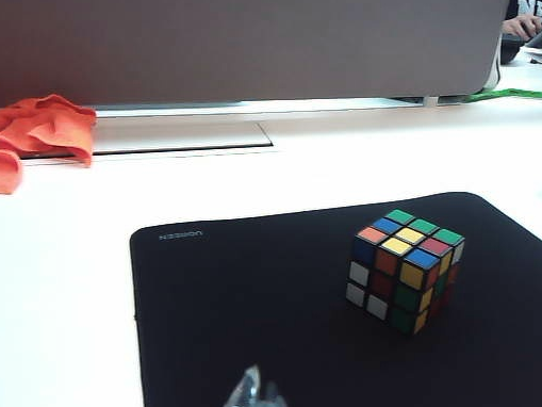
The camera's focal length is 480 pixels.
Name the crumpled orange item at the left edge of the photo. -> A piece of cloth
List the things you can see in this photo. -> A puzzle cube, a black mat, an orange cloth, part of a monitor, a white table, and a person's hand in the background.
Distance of the surface at (181, 178) from the lens? -> 0.527 m
From the camera, how far is the surface at (360, 325)? -> 0.330 m
Is the camera more than 0.48 m away from the surface at (109, 343)? (Y/N) -> N
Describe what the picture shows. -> A scrambled puzzle cube sits on a black mat on a white table, with an orange cloth and the lower part of a monitor behind it.
Tell me if the cube seen at (405, 270) is farther away than the surface at (394, 36). (Y/N) -> N
